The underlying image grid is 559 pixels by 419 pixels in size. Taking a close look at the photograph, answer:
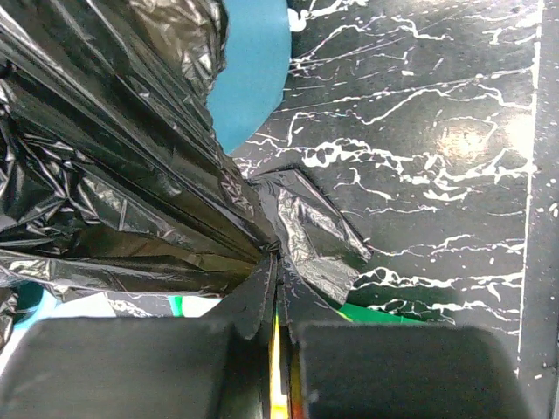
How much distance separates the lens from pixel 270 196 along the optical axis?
0.399 meters

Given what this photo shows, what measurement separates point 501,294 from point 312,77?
0.964 ft

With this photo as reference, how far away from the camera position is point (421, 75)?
0.285 m

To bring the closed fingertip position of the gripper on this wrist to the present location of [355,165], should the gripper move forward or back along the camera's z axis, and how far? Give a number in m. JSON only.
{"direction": "forward", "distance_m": 0.197}

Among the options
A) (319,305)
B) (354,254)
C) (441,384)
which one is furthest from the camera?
(354,254)

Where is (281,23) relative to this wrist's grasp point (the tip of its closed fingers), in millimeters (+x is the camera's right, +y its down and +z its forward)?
(3, -170, 119)

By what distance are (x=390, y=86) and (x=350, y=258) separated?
0.636ft

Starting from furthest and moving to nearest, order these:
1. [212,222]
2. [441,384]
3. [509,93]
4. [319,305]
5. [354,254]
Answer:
[354,254] > [509,93] > [212,222] > [319,305] > [441,384]

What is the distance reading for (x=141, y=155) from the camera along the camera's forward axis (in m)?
0.108

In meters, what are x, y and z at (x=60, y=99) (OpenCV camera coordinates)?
(-0.063, -0.032, 0.096)

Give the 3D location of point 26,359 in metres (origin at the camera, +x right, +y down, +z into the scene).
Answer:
(-0.024, 0.014, 0.032)

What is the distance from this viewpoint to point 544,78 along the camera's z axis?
25.5cm

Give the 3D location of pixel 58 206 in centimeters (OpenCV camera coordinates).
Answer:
(-6.8, -0.2, 10.3)

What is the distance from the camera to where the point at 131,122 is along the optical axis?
105mm

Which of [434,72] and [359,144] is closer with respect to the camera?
[434,72]

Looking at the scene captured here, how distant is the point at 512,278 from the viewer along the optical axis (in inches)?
13.31

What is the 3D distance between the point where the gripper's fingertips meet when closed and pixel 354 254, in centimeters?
26.0

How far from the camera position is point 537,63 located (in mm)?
252

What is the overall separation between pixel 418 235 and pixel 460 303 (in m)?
0.096

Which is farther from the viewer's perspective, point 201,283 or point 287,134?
point 287,134

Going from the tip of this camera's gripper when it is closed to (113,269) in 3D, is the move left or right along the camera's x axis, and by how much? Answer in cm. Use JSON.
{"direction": "left", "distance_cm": 5.4}

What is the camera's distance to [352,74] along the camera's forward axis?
306 millimetres

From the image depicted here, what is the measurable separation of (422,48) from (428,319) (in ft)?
0.980

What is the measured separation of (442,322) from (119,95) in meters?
0.105

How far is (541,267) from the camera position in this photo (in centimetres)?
32.2

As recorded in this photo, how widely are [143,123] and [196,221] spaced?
1.44 inches

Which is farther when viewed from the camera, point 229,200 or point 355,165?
point 355,165
